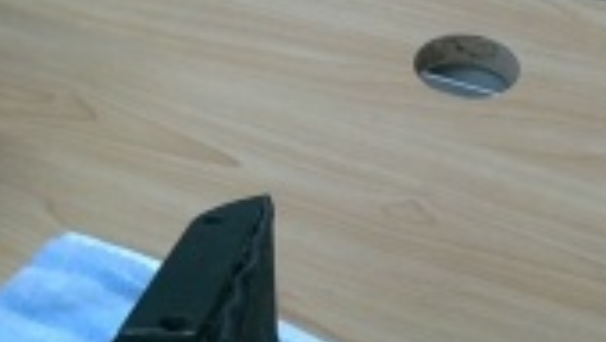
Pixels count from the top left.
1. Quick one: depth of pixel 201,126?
It's about 34.1 cm away.
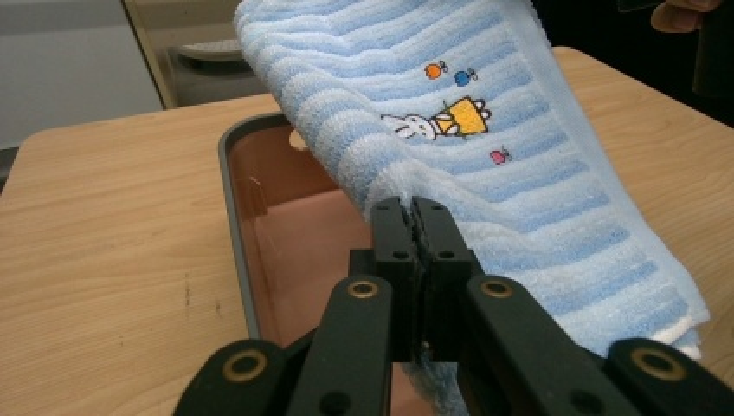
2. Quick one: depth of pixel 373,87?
It's about 19.1 cm away.
